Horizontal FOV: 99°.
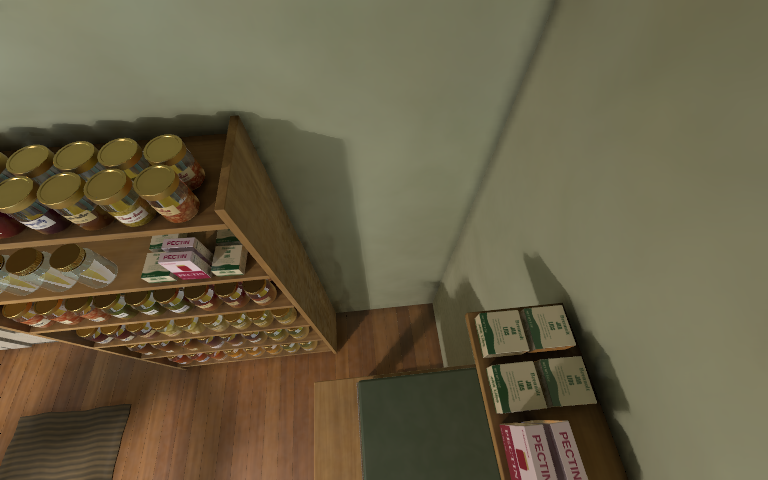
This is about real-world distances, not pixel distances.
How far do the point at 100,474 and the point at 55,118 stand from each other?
6.660 feet

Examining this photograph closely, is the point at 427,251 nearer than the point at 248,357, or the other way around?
the point at 427,251

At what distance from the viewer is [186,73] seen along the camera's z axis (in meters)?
0.65

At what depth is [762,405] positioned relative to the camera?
1.092ft

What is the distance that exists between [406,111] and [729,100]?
56.8cm

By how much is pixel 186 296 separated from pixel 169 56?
71.8 cm

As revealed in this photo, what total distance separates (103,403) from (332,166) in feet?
7.08

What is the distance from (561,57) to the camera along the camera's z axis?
60.1cm

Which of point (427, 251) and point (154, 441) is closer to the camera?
point (427, 251)

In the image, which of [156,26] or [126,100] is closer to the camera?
[156,26]

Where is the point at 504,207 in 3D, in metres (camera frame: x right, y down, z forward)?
(0.334, -0.090, 0.911)

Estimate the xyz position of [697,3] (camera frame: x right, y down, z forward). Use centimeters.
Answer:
(34.2, -25.8, 35.8)

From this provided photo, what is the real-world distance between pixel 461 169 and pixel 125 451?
2323mm

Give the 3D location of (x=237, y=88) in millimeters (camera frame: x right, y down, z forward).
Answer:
(-308, -319, 691)

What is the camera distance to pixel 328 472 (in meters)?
1.06

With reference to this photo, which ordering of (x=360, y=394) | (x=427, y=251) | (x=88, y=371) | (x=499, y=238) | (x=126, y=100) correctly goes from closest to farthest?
(x=126, y=100) → (x=360, y=394) → (x=499, y=238) → (x=427, y=251) → (x=88, y=371)

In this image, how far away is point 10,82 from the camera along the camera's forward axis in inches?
24.86

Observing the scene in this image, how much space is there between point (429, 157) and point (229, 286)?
75.2 cm

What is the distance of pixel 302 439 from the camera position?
1.84 meters

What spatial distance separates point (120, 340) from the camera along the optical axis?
138.4cm

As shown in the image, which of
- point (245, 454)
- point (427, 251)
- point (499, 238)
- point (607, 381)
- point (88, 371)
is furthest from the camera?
point (88, 371)

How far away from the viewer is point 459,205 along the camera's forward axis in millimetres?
1180

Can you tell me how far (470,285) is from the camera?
1301 millimetres
